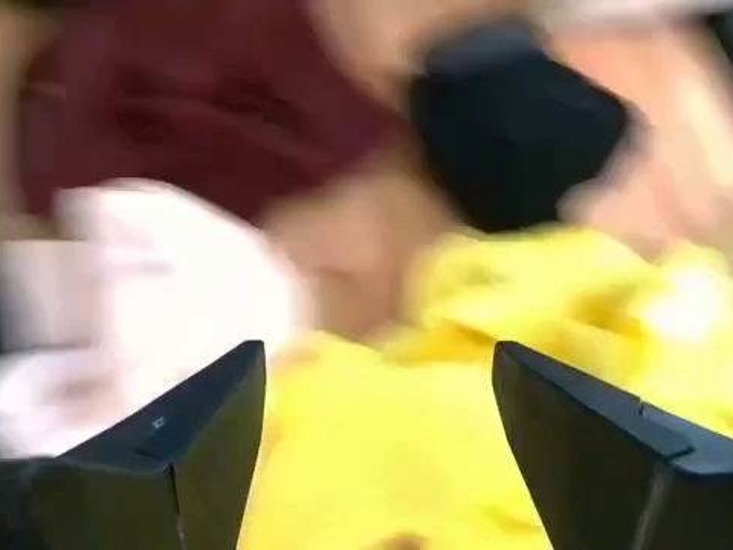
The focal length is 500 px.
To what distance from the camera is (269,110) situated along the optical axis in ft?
0.860

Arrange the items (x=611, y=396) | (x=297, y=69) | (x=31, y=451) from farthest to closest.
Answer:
(x=297, y=69), (x=31, y=451), (x=611, y=396)

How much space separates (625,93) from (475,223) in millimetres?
198

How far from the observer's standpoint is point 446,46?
28.4 centimetres

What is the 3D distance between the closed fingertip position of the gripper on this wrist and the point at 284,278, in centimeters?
12.3

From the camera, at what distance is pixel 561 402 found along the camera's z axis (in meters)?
0.081

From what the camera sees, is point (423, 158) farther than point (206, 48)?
Yes

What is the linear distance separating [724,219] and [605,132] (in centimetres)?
17.4

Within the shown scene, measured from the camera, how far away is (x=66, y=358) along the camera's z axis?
18.5cm

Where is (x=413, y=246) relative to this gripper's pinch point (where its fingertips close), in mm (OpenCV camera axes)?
(22, -36, 184)

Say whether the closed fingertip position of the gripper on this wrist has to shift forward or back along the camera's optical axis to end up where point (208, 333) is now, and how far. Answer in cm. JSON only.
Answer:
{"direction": "forward", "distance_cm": 8.4}

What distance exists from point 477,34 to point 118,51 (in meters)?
0.193

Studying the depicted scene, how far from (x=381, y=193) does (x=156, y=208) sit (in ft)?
0.457

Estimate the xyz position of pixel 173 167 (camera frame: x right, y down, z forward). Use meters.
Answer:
(-0.091, -0.051, 0.229)

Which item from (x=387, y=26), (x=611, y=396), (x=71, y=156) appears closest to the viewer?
(x=611, y=396)

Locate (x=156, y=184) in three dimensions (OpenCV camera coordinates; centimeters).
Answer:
(-9.8, -4.2, 22.6)

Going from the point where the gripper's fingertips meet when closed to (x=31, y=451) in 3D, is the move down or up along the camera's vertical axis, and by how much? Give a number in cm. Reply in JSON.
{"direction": "down", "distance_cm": 4.4}

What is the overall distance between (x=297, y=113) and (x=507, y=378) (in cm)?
21.4

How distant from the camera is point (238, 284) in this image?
0.669ft

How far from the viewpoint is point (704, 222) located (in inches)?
14.64

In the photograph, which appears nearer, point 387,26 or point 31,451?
point 31,451

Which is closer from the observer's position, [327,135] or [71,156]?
[71,156]

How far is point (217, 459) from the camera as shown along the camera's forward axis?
7.3 centimetres

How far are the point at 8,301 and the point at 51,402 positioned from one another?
64 millimetres

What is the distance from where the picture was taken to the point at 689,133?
0.399 m

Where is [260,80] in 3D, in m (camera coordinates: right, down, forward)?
(-0.055, -0.101, 0.253)

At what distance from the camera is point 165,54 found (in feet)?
0.729
